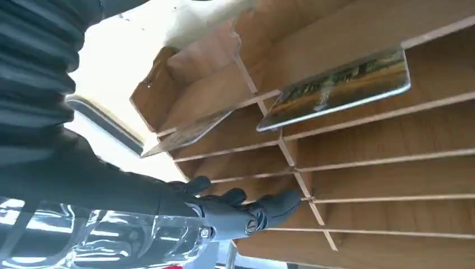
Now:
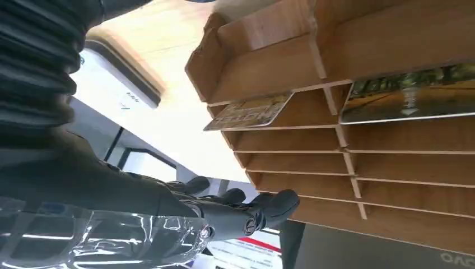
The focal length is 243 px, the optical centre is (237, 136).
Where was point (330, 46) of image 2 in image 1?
[262, 62]
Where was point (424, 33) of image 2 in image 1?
[343, 37]
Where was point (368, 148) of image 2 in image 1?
[317, 165]
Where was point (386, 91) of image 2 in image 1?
[307, 94]
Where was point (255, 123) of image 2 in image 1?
[184, 142]
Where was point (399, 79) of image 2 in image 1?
[321, 82]
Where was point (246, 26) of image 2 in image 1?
[192, 54]
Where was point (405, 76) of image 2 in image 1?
[327, 79]
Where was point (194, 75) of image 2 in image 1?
[139, 105]
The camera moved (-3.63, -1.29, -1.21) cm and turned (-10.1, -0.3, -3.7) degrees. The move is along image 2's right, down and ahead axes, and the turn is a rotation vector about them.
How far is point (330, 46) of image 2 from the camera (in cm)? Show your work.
Same point in image 1: (262, 62)
Lens distortion: small
With the camera's turn undone = (262, 62) rotated by (10.1, 0.3, 3.7) degrees = (272, 14)
Shift in x = 272 - 330 = -58 px
Pixels from centre = 272 - 237 = 35 px
Depth = (focal length * move right - pixels from centre * move ahead) / shift = (243 * (-3.63) - 35 * (-1.21)) / (-58) = (-882.09 - (-42.35)) / (-58) = -839.74 / (-58) = 14.5 cm
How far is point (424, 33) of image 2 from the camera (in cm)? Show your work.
Same point in image 1: (343, 37)
Lens distortion: small
With the camera's turn undone = (343, 37) rotated by (10.1, 0.3, 3.7) degrees = (363, -10)
Shift in x = 363 - 424 = -61 px
Pixels from centre = 363 - 237 = 126 px
Depth = (focal length * move right - pixels from centre * move ahead) / shift = (243 * (-3.63) - 126 * (-1.21)) / (-61) = (-882.09 - (-152.46)) / (-61) = -729.63 / (-61) = 12.0 cm
